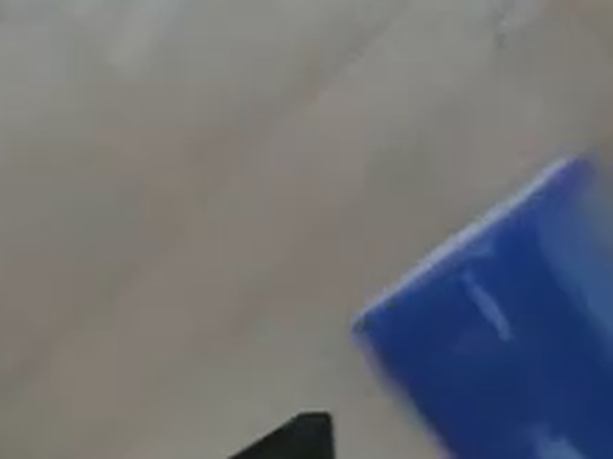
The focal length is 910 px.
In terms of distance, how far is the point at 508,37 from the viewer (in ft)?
0.34

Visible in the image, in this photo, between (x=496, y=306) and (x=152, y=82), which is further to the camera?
(x=152, y=82)

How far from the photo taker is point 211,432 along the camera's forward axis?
0.13m

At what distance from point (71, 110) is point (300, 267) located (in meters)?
0.04

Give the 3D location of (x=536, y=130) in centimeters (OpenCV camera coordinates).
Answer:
(2.7, -1.2, 10.6)

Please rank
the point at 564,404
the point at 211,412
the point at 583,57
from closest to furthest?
the point at 564,404, the point at 583,57, the point at 211,412

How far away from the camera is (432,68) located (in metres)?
0.11

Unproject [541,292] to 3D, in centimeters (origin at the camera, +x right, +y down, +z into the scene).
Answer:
(2.1, 0.6, 7.9)

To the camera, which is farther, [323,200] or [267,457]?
[323,200]

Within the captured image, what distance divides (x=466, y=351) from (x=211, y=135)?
53 millimetres

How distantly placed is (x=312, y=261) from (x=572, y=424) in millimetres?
49

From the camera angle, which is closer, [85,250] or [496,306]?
[496,306]

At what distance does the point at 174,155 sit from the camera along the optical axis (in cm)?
12.2

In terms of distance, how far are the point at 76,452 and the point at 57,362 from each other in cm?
1.4

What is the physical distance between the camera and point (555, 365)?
0.256ft

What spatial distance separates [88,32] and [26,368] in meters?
0.05

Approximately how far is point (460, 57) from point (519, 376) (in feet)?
0.14

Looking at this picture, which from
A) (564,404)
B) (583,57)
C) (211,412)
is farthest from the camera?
(211,412)

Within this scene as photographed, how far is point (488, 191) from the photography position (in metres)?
0.11

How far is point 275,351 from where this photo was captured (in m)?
0.12

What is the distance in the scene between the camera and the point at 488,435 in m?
0.08

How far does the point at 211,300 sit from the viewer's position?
0.411ft

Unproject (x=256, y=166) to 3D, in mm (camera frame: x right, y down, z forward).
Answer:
(-6, -8, 119)
